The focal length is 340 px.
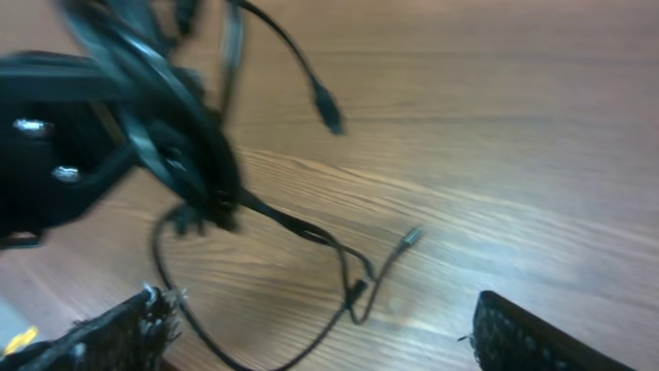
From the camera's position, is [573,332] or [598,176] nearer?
[573,332]

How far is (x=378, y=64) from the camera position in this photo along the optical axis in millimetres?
539

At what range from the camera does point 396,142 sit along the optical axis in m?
0.473

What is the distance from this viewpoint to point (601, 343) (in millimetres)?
312

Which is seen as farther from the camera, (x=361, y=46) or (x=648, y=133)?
(x=361, y=46)

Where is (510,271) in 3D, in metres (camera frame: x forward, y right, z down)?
(0.362, 0.201, 0.096)

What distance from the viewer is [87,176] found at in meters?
0.140

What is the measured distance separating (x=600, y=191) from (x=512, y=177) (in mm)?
86

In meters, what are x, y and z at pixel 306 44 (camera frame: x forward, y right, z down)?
(0.621, -0.037, -0.258)

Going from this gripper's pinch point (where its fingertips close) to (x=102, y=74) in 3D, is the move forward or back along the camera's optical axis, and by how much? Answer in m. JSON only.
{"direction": "forward", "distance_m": 0.034}

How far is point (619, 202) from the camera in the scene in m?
0.348

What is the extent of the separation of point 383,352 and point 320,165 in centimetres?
26.6

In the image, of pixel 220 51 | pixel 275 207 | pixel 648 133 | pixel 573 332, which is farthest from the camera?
pixel 220 51

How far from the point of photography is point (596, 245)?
1.121 feet

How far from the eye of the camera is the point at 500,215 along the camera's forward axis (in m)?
0.387

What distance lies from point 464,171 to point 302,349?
303 mm

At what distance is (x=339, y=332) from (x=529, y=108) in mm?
368

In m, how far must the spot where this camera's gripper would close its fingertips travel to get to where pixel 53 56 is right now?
0.156

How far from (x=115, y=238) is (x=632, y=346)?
0.747 metres

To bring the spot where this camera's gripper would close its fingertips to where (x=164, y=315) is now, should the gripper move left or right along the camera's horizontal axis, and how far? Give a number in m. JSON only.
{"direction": "left", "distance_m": 0.042}

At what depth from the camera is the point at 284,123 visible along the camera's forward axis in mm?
567

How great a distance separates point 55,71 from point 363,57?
0.494 meters

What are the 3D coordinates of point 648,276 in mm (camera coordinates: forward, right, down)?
(318, 309, 89)

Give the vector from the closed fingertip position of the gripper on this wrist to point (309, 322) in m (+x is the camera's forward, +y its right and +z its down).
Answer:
(0.330, -0.021, 0.141)

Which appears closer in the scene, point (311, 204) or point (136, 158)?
point (136, 158)

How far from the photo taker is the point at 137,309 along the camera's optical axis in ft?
0.253

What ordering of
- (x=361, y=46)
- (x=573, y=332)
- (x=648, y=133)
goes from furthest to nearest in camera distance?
(x=361, y=46) > (x=648, y=133) > (x=573, y=332)
